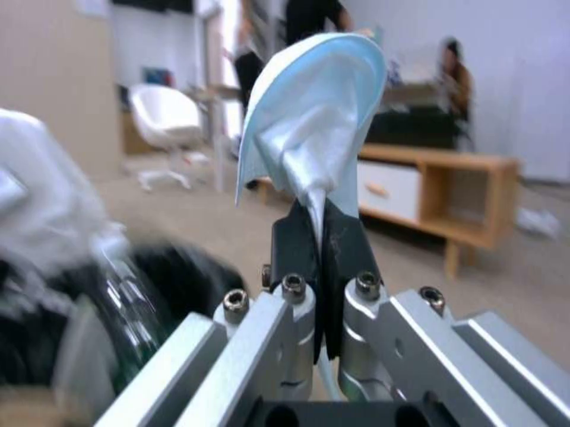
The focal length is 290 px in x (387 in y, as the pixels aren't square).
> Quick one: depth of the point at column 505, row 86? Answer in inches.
136.5 inches
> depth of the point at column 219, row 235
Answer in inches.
68.7 inches
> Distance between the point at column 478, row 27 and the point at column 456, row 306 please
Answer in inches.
144.2 inches
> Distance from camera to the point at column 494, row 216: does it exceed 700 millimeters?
Yep
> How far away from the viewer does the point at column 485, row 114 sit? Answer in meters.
3.656 meters
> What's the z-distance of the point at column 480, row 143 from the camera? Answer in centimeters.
373.9 centimeters
